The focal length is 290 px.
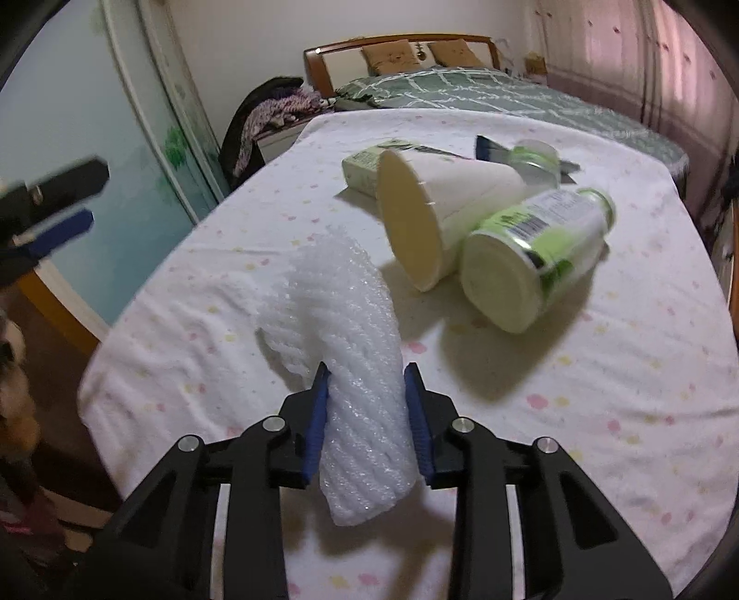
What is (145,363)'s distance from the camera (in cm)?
17.5

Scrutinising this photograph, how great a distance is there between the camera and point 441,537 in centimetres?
8.5

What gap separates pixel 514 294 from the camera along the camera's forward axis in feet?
0.363

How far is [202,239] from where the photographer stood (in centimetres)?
27.3

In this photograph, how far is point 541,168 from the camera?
0.537 ft

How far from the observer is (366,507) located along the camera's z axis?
77 millimetres

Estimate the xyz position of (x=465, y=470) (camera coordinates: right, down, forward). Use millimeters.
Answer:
(25, 44, 61)

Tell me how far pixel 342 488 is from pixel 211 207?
1605 millimetres

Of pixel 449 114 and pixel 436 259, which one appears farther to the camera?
pixel 449 114

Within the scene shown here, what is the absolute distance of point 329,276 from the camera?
135 mm

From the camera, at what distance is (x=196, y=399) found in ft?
0.489

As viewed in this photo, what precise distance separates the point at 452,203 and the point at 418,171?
0.023 metres

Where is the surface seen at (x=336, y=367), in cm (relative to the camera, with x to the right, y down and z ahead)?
(-1.2, 2.5, 10.7)

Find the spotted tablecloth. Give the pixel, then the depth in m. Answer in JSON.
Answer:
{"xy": [600, 392], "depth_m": 0.104}

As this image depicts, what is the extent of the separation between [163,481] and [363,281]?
0.113 metres

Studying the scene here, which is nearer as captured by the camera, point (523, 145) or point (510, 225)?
point (510, 225)

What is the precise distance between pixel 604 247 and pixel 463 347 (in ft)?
0.501

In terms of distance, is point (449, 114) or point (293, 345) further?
point (449, 114)

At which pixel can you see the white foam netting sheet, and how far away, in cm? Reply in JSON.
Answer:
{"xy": [355, 369], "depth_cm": 10.5}
